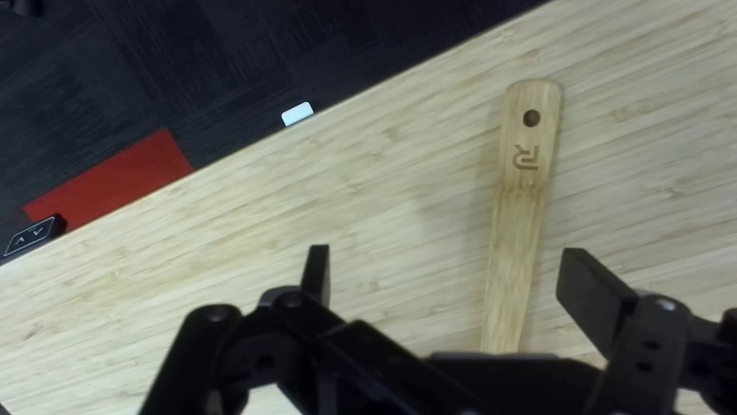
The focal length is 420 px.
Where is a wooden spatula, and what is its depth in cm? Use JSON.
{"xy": [531, 104], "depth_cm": 19.7}
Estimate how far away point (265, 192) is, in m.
0.25
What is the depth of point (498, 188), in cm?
20.9
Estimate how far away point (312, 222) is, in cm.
25.1
